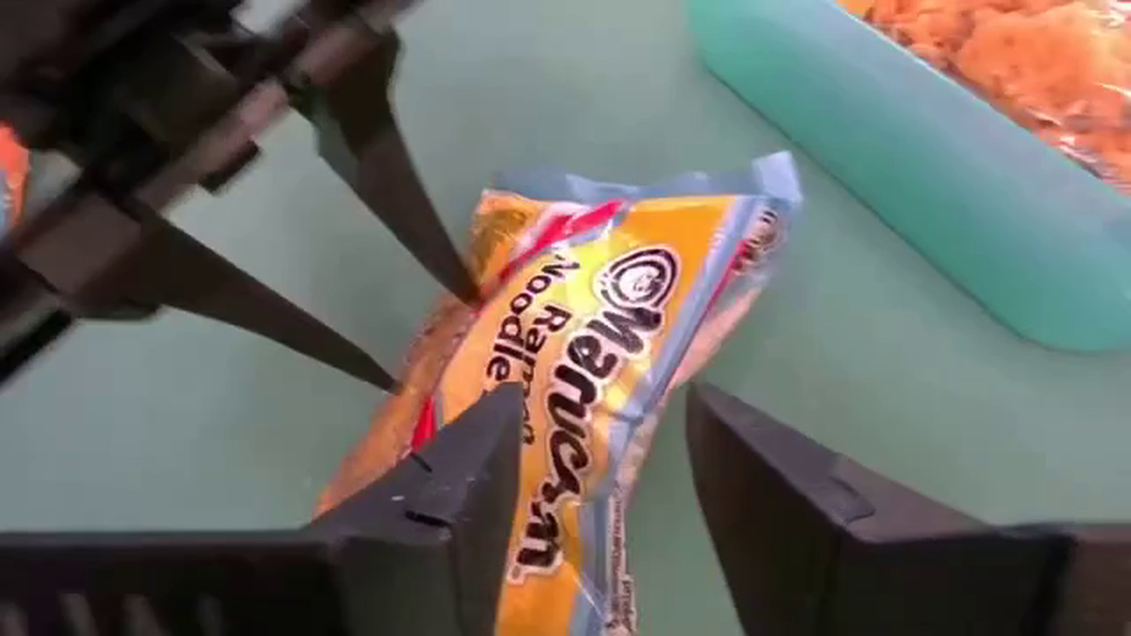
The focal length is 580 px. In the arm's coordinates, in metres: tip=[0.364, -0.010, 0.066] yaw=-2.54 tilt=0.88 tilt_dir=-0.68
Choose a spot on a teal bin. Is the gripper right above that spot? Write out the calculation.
Teal bin: at (1015, 221)
Spot straight below the gripper: (636, 437)
Offset right in the picture: about 0.085 m
Offset up in the picture: about 0.043 m
Picture right, in the arm's axes = (cos(yaw), sin(yaw)) = (cos(-2.54), sin(-2.54)) = (-0.824, -0.566)
Picture up, in the arm's axes = (-sin(yaw), cos(yaw)) = (0.566, -0.824)
Move = offset right * picture right + offset up * picture up = 0.085 * (-0.824, -0.566) + 0.043 * (0.566, -0.824) = (-0.046, -0.084) m
Goal = tip + move = (0.364, -0.010) + (-0.046, -0.084) = (0.318, -0.094) m
Length of the move = sqrt((-0.046)^2 + (-0.084)^2) = 0.096 m
Lined up (within 0.02 m)? 0.096 >= 0.02, so no
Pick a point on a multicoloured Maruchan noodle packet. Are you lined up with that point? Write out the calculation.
Multicoloured Maruchan noodle packet: at (622, 271)
Spot straight below the gripper: (636, 437)
Offset right in the picture: about -0.001 m
Offset up in the picture: about 0.042 m
Picture right, in the arm's axes = (cos(yaw), sin(yaw)) = (cos(-2.54), sin(-2.54)) = (-0.824, -0.566)
Picture up, in the arm's axes = (-sin(yaw), cos(yaw)) = (0.566, -0.824)
Move = offset right * picture right + offset up * picture up = -0.001 * (-0.824, -0.566) + 0.042 * (0.566, -0.824) = (0.025, -0.034) m
Goal = tip + move = (0.364, -0.010) + (0.025, -0.034) = (0.389, -0.044) m
Length of the move = sqrt(0.025^2 + (-0.034)^2) = 0.042 m
Lined up (within 0.02 m)? 0.042 >= 0.02, so no
